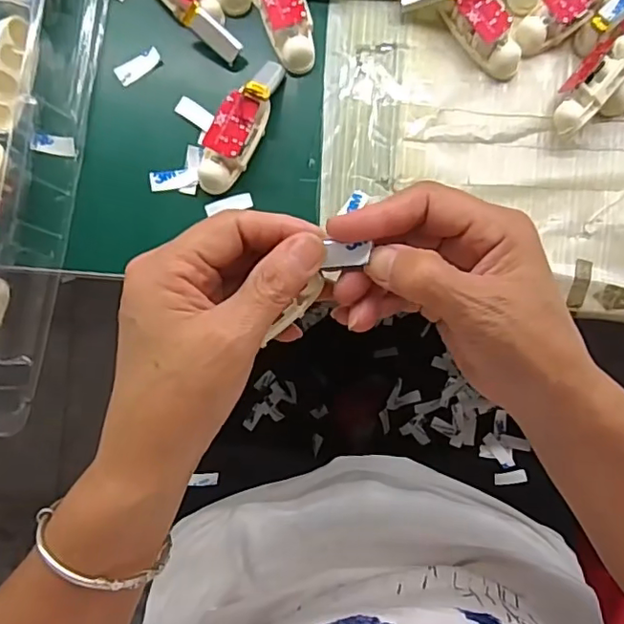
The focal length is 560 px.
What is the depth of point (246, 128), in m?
0.31
